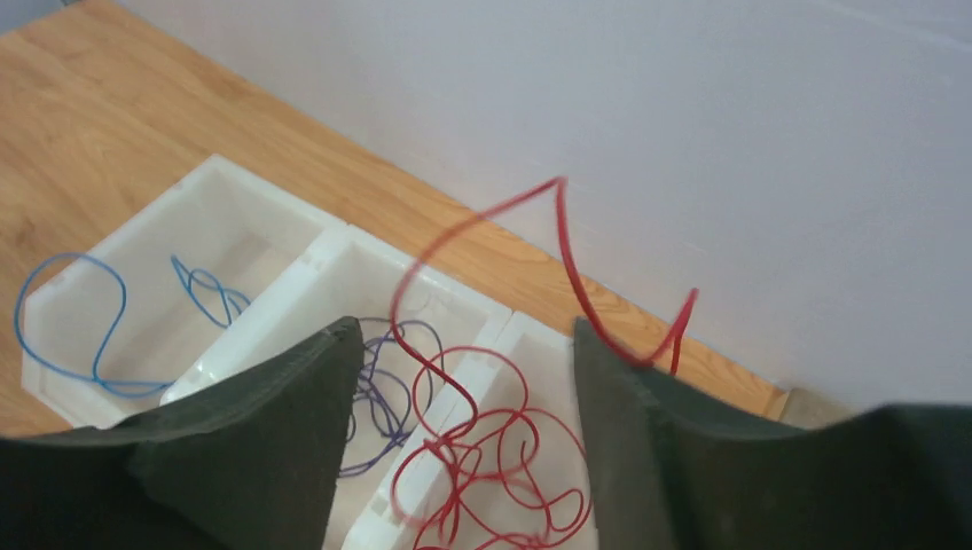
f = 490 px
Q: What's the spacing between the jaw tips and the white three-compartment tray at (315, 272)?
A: 17.4 cm away.
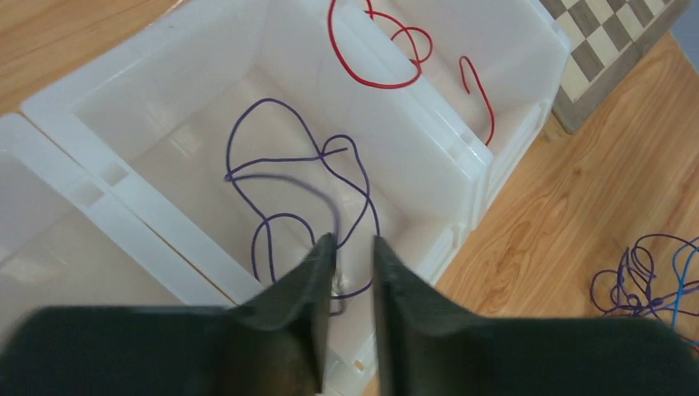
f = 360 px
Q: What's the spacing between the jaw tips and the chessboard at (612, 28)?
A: 35.6 cm away.
